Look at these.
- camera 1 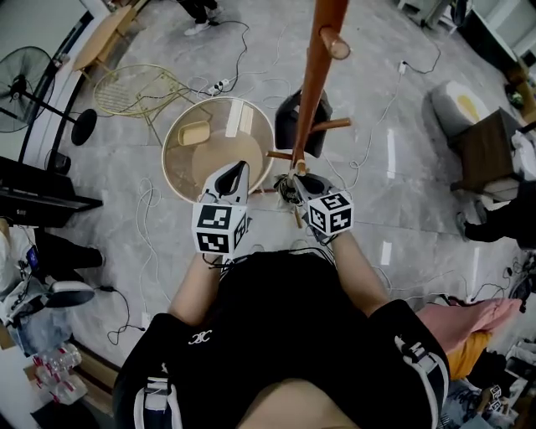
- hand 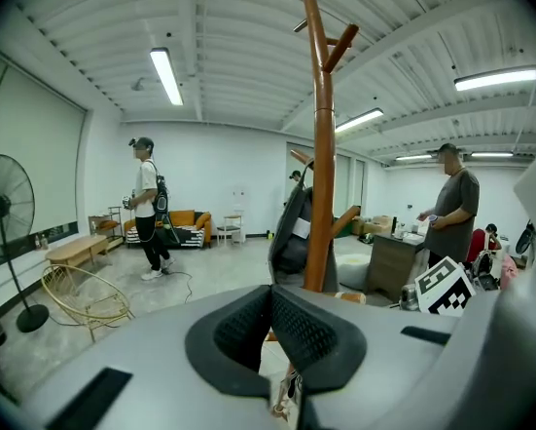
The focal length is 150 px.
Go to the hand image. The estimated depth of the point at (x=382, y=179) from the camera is 6.36 m.
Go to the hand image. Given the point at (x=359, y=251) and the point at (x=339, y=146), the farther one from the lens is the point at (x=339, y=146).
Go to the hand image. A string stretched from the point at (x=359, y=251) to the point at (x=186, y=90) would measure 6.42 m.
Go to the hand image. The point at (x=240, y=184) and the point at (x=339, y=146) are 4.33 m apart.
